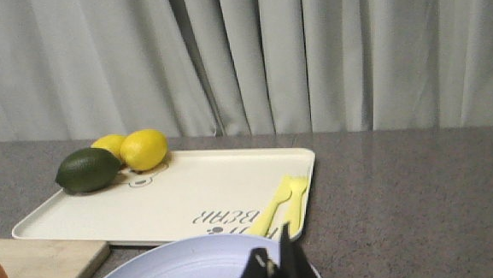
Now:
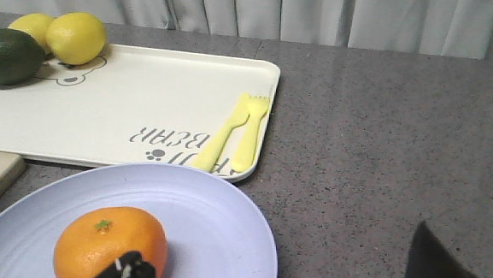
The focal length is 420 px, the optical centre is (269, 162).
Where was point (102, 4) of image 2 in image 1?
[162, 123]
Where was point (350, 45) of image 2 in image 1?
[375, 129]
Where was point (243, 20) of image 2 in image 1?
[278, 121]
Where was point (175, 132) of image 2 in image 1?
[230, 212]
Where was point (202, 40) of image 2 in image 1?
[245, 140]
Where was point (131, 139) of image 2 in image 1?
[194, 222]
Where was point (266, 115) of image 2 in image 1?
[306, 190]
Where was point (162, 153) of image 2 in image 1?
[221, 229]
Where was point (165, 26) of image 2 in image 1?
[213, 134]
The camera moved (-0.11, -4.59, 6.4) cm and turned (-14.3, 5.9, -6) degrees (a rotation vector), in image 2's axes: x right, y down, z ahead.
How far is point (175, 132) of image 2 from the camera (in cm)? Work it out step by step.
Same point in image 1: (230, 212)
Lens distortion: small
Without the rotation = (230, 212) rotated by (14.3, -5.9, 6) degrees = (186, 100)
Disparity in y = 100 - 132 = -32 px
Pixels from centre = 100 - 162 = -62 px
Depth = (focal length · move down - pixels from centre · move ahead) / disparity = (420 · (-4.59) - (-62) · 6.4) / (-32) = (-1927.8 - (-396.8)) / (-32) = -1531 / (-32) = 47.8 cm
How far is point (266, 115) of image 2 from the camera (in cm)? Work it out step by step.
Same point in image 1: (306, 190)
Lens distortion: small
Without the rotation = (306, 190) rotated by (14.3, -5.9, 6) degrees = (265, 86)
Disparity in y = 86 - 115 = -29 px
Pixels from centre = 86 - 162 = -76 px
Depth = (focal length · move down - pixels from centre · move ahead) / disparity = (420 · (-4.59) - (-76) · 6.4) / (-29) = (-1927.8 - (-486.4)) / (-29) = -1441.4 / (-29) = 49.7 cm
